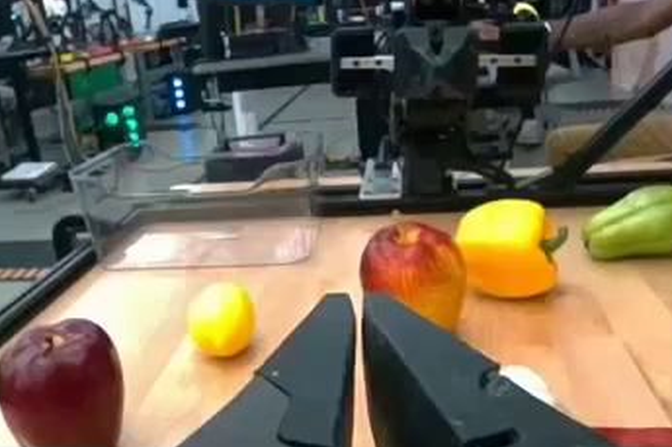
Prompt: If the lemon and the apple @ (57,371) swapped places, which one would move rightward in the picture, the lemon or the apple?
Response: the apple

Prompt: To place a cup beside the lemon on the side away from the apple, should it go right or left of the lemon in the image?
Response: right

